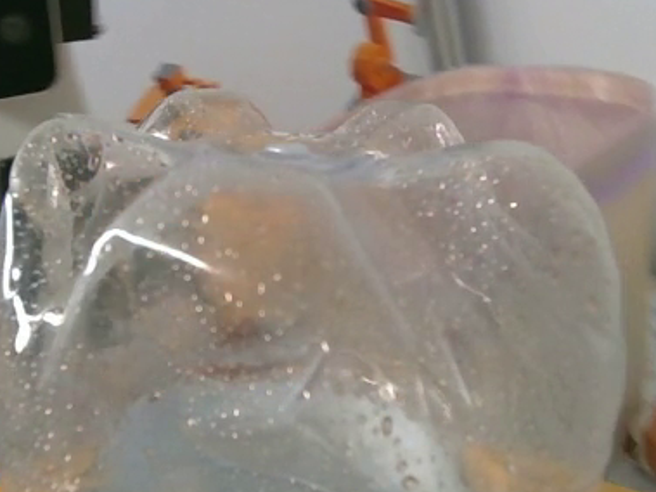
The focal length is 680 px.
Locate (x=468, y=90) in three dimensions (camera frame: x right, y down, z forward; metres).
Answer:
(0.126, -0.140, 0.623)

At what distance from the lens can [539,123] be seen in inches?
23.33

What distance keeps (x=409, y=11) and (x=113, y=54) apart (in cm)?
38.3

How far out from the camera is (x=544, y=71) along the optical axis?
577 mm

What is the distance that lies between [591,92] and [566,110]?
2.8 centimetres

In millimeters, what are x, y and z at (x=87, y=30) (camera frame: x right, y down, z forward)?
(-72, -65, 199)

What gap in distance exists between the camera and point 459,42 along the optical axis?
2.974 feet

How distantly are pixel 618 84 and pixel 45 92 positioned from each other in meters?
0.440

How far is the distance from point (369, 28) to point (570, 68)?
1.175 ft

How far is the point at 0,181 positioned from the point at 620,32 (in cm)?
69.8

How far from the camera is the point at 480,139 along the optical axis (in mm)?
633

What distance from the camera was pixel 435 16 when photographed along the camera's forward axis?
0.881 m

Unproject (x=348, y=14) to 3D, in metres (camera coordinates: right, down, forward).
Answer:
(0.025, -0.284, 0.837)

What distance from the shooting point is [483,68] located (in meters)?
0.615

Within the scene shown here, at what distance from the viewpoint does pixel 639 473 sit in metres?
0.570

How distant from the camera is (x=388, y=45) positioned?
34.59 inches

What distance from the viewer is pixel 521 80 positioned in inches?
23.39
